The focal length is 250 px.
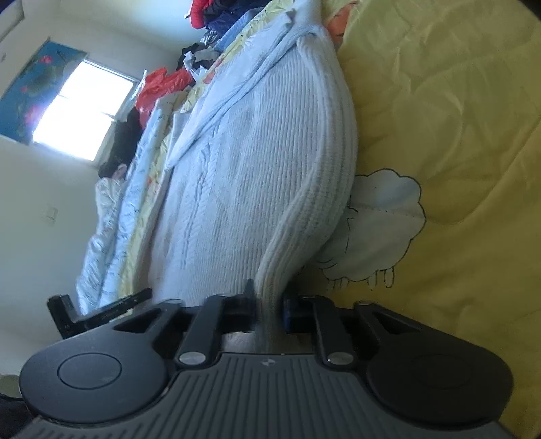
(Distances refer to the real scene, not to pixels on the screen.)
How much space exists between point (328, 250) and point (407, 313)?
0.058 m

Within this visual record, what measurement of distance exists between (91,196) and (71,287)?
2.756 ft

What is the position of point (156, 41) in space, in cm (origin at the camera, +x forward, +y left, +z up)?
(215.7, 132.3, 218.2)

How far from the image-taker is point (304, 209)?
11.5 centimetres

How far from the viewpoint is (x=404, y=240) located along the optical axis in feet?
0.346

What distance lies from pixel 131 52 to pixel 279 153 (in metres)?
3.120

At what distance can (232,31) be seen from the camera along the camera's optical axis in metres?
0.739

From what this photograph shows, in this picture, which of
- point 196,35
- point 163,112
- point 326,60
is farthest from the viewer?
point 196,35

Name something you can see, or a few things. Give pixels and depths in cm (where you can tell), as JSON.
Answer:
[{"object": "bright window", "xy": [83, 111]}, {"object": "blue patterned curtain", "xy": [30, 98]}, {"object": "red garment", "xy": [162, 84], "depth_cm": 98.9}]

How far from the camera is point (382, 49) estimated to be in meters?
0.145

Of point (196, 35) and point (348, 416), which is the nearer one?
point (348, 416)

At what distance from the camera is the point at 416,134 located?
0.113 metres

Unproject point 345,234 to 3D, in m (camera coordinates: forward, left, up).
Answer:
(0.133, -0.042, -0.005)

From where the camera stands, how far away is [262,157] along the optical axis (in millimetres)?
227

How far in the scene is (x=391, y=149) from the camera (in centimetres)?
12.4

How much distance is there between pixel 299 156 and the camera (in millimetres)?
184

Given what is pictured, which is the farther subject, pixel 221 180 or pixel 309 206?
pixel 221 180

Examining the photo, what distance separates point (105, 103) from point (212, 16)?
4.809 ft
